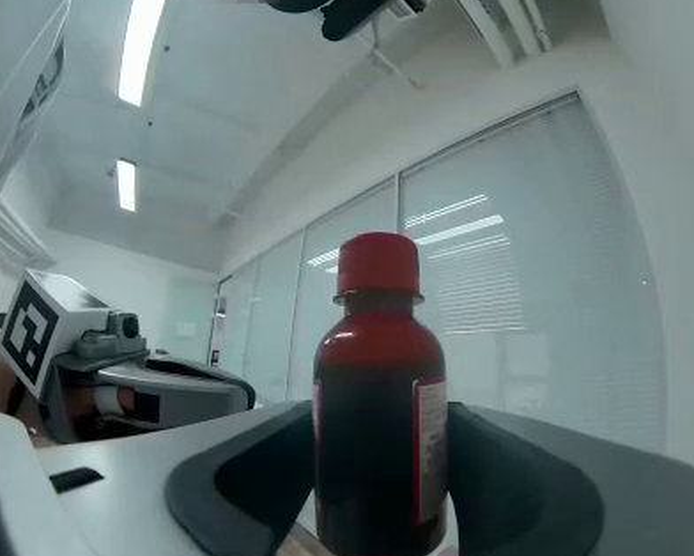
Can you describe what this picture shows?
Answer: A gripper holds a dark bottle with a red cap in a white room with glass panels and ceiling lights, with another gripper-like device on the left.
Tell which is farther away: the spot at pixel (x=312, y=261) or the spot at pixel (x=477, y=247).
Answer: the spot at pixel (x=312, y=261)
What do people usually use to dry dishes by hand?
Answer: A dish towel
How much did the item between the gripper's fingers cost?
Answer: I can't tell its price from the photo.
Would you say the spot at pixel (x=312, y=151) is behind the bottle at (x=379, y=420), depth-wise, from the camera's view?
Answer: yes
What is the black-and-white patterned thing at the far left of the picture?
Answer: A cube with a square marker
